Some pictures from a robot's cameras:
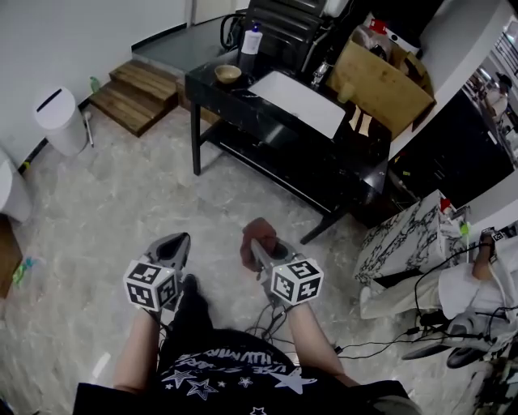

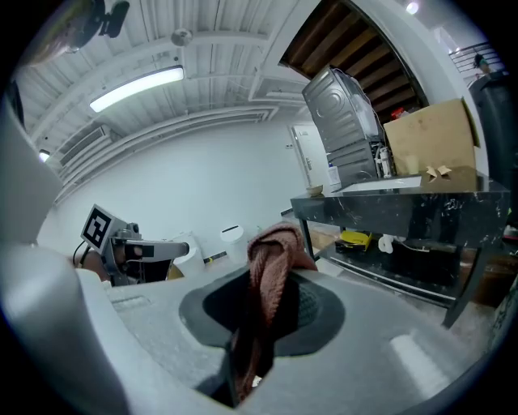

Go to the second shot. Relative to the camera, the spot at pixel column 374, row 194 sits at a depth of 0.35 metres.
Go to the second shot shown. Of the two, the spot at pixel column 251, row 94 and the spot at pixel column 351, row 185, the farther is the spot at pixel column 251, row 94.
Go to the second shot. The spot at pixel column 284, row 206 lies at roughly 2.75 metres from the camera.
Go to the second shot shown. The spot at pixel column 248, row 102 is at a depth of 2.02 metres.
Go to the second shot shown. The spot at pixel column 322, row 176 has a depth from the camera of 3.12 metres.
